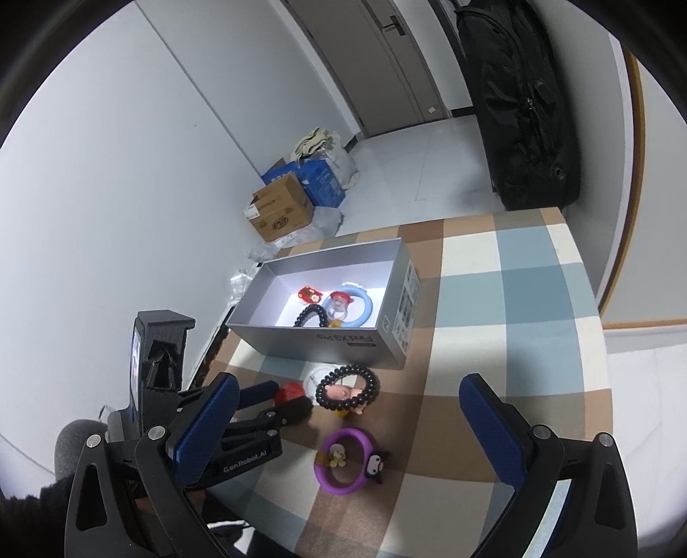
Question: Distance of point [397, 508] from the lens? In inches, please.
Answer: 5.4 inches

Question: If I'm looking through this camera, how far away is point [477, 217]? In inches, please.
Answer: 11.4 inches

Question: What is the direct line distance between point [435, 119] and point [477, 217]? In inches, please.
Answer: 89.8 inches

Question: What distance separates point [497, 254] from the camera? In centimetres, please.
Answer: 24.1 centimetres

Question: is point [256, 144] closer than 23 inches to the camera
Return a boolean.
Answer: False

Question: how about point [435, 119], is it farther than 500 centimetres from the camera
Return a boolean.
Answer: False

